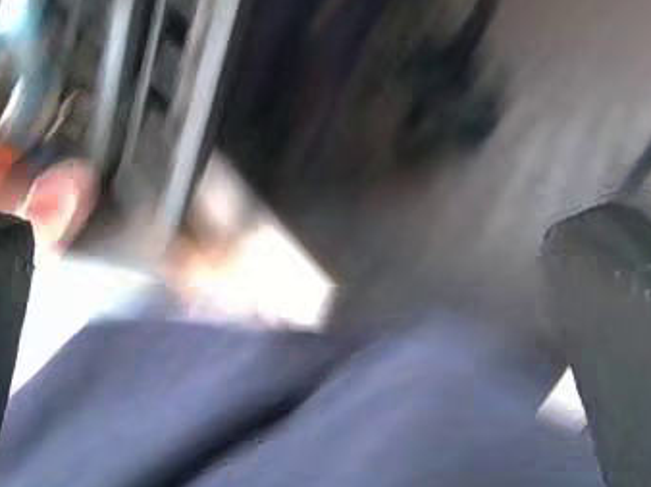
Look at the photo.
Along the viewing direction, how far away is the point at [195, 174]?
101.5 cm

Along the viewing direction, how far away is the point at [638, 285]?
8.6 cm

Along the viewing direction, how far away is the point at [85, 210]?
100.9 cm

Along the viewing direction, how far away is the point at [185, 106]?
97.9 cm

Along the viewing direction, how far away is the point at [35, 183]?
102.1 cm

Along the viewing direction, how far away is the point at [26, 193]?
100.8 cm

